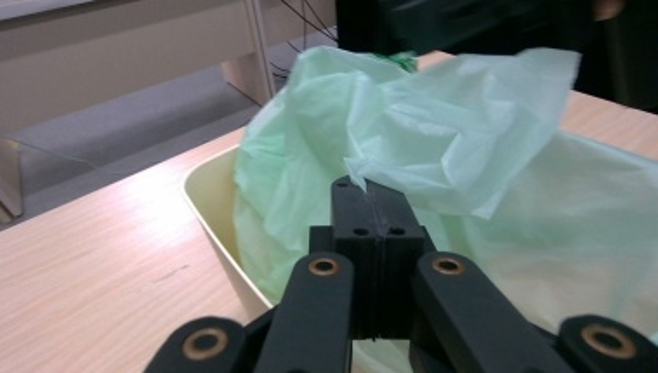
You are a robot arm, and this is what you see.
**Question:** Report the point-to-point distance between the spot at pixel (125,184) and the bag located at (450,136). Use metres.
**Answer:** 0.47 m

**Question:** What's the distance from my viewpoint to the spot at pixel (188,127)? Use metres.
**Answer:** 1.92 m

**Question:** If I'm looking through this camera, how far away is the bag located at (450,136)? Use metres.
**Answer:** 0.15 m

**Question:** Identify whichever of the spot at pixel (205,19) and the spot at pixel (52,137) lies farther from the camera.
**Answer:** The spot at pixel (52,137)

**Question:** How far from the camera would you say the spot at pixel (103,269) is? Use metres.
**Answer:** 0.39 m

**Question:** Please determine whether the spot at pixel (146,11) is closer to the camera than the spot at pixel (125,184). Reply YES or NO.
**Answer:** NO

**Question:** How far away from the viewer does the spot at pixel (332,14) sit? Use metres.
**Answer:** 1.84 m

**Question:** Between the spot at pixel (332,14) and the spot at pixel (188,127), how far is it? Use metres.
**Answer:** 0.92 m

